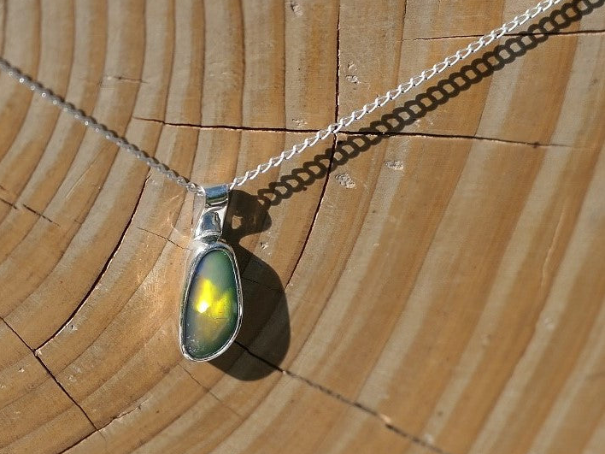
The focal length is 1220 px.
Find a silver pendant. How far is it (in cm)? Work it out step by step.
Pixel: (210, 284)
Endpoints: (207, 359), (217, 185)
Size in pixels = √((217 − 207)² + (359 − 185)²) = 174 px
Real size ≈ 2.2 cm
Depth = focal length × real size ÷ size in pixels = 1220 × 2.2 ÷ 174 = 15.4 cm
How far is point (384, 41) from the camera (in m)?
0.151
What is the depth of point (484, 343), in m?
0.140
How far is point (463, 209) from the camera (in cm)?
14.5
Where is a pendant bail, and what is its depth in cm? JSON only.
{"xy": [211, 214], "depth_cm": 15.3}
